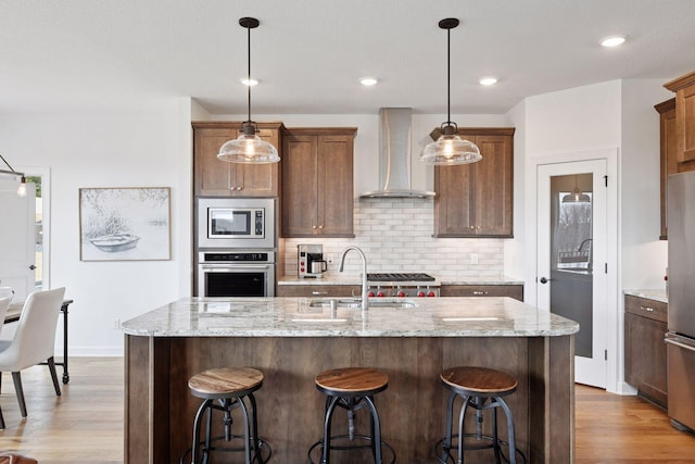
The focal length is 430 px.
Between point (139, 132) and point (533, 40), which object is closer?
point (533, 40)

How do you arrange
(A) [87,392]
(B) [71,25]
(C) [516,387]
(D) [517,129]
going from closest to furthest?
(C) [516,387] < (B) [71,25] < (A) [87,392] < (D) [517,129]

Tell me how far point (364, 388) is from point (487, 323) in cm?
71

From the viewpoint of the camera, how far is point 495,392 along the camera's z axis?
1.96 m

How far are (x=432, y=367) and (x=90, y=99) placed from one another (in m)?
4.17

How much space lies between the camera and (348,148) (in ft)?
15.0

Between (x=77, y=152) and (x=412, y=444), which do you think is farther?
(x=77, y=152)

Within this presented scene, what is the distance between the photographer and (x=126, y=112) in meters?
4.75

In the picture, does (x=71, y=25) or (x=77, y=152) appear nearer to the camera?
(x=71, y=25)

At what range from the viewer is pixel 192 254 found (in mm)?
4250

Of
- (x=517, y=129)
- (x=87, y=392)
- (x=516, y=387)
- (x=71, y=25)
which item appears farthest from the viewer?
(x=517, y=129)

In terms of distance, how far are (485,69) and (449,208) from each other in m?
1.52

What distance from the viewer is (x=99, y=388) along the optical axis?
3752 millimetres

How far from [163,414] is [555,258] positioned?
354cm

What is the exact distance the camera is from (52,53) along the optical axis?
3230 millimetres

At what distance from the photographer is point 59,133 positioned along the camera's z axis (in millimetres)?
4781

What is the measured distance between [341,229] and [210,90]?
188 cm

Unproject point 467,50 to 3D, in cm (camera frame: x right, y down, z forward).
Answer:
(89, -135, 319)

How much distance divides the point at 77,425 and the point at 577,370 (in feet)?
13.5

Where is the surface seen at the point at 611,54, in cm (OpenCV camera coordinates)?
(200, -134, 324)

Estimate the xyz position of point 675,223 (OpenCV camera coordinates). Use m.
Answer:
(2.28, -0.06, 2.98)

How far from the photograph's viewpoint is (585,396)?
143 inches

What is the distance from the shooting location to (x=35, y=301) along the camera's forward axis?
3.19m
